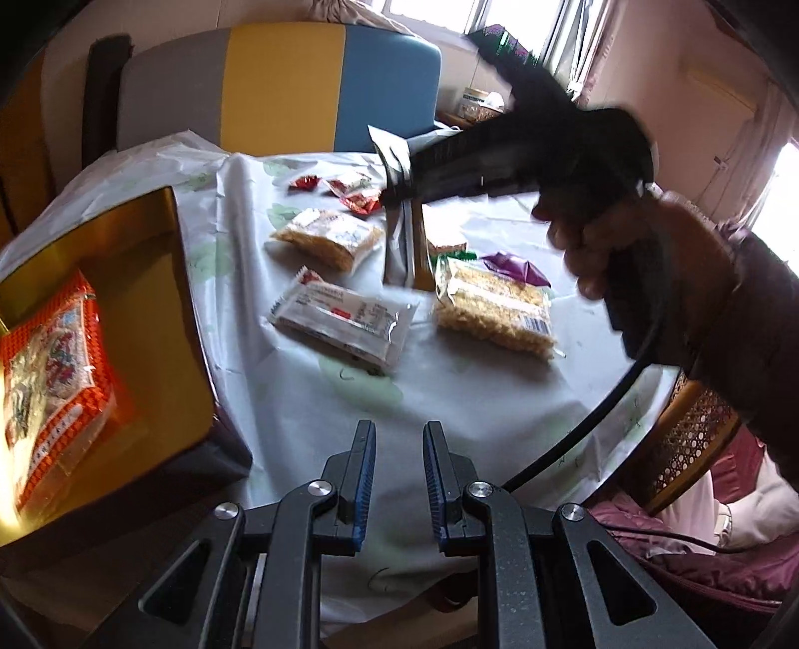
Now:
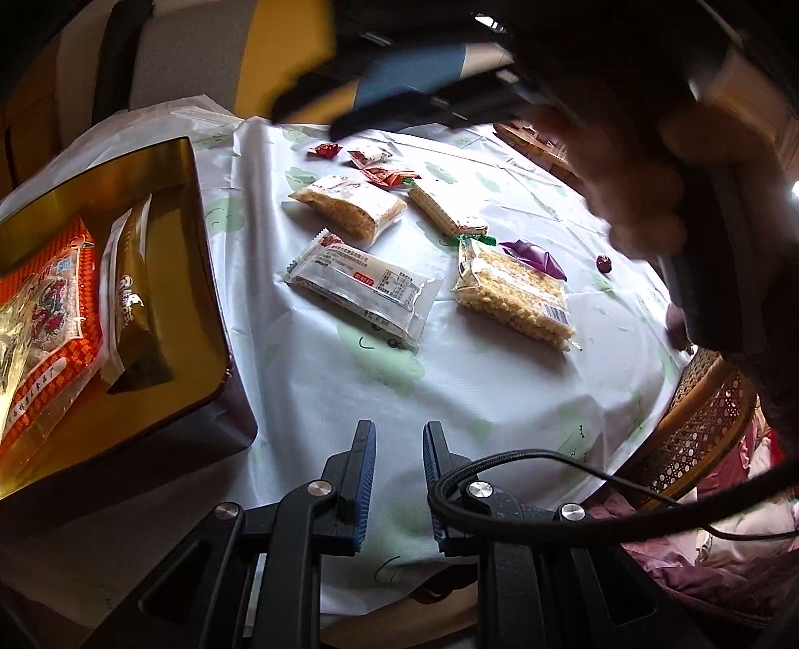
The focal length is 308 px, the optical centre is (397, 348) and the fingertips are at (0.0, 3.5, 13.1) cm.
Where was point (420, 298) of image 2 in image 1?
[396, 326]
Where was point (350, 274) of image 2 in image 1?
[328, 310]
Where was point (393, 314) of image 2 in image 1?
[370, 345]
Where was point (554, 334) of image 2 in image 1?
[535, 344]
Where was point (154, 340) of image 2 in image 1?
[156, 383]
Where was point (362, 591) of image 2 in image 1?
[359, 600]
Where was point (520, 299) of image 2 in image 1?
[497, 315]
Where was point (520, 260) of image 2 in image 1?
[500, 273]
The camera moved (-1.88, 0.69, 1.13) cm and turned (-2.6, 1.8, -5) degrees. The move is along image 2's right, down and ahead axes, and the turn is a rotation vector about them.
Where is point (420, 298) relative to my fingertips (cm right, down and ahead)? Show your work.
Same point in image 1: (396, 326)
Lens distortion: small
Without the rotation = (396, 326) rotated by (2.6, -1.8, 5) degrees = (389, 311)
Disparity in x = 389 - 420 = -31 px
Pixels from centre = 389 - 397 = -8 px
Depth = (focal length * move right - pixels from centre * move ahead) / disparity = (308 * (-1.88) - (-8) * 1.13) / (-31) = (-579.04 - (-9.04)) / (-31) = -570 / (-31) = 18.4 cm
Right of the camera = (x - centre x) * depth / focal length = (420 - 397) * 18.4 / 308 = 1.4 cm
Down from the camera = (y - centre y) * depth / focal length = (298 - 348) * 18.4 / 308 = -3.0 cm
From the fingertips = (right, down, depth) - fingertips = (1.4, -3.0, 18.4) - (0.0, 3.5, 13.1) = (1.4, -6.5, 5.3) cm
If I closed now, would that point be between the fingertips? no
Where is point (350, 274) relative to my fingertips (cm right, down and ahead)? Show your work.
Same point in image 1: (328, 310)
Lens distortion: small
Without the rotation = (328, 310) rotated by (2.6, -1.8, 5) degrees = (321, 289)
Disparity in x = 321 - 350 = -29 px
Pixels from centre = 321 - 397 = -76 px
Depth = (focal length * move right - pixels from centre * move ahead) / disparity = (308 * (-1.88) - (-76) * 1.13) / (-29) = (-579.04 - (-85.88)) / (-29) = -493.16 / (-29) = 17.0 cm
Right of the camera = (x - centre x) * depth / focal length = (350 - 397) * 17.0 / 308 = -2.6 cm
Down from the camera = (y - centre y) * depth / focal length = (274 - 348) * 17.0 / 308 = -4.1 cm
From the fingertips = (right, down, depth) - fingertips = (-2.6, -4.1, 17.0) - (0.0, 3.5, 13.1) = (-2.6, -7.6, 3.9) cm
If I closed now, would that point be between the fingertips? no
